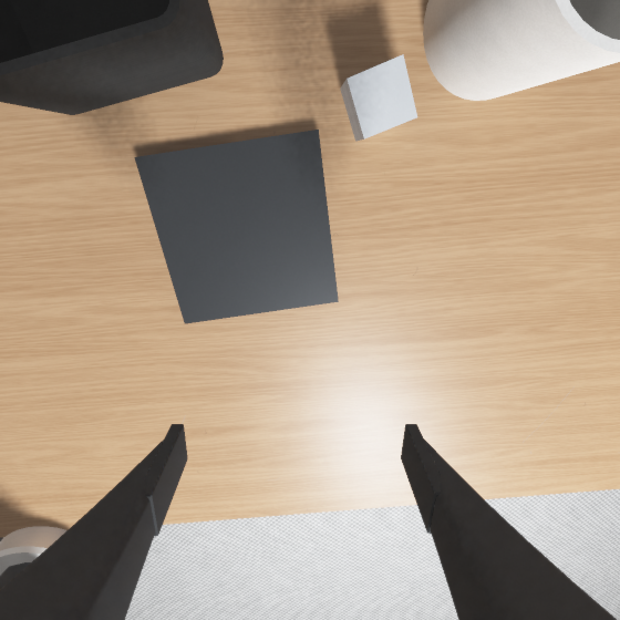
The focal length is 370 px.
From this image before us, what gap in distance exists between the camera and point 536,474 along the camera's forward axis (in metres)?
0.305

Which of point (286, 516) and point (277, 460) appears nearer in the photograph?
point (277, 460)

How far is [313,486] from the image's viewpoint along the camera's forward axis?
30.0 centimetres

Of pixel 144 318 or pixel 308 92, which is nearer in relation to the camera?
pixel 308 92

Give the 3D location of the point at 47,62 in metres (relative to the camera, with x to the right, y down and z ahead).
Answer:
(-0.085, -0.080, 0.119)

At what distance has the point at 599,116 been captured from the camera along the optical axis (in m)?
0.201

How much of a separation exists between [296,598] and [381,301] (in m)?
1.828

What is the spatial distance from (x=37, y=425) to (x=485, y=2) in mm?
350

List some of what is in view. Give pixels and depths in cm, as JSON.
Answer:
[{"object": "mug", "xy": [517, 42], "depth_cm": 12.5}, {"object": "cube", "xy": [379, 99], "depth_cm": 17.0}, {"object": "tile", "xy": [244, 225], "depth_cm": 21.1}]

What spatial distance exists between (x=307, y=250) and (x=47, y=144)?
0.150m

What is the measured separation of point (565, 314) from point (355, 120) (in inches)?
7.54

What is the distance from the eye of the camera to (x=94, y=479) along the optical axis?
0.287 metres

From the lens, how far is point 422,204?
0.215 metres

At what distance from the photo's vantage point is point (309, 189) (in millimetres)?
205

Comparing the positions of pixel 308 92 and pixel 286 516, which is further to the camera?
pixel 286 516

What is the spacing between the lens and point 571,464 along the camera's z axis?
302 mm

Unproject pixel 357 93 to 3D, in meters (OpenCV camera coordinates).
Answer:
(0.022, -0.100, 0.169)

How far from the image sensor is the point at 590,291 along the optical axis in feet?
0.793
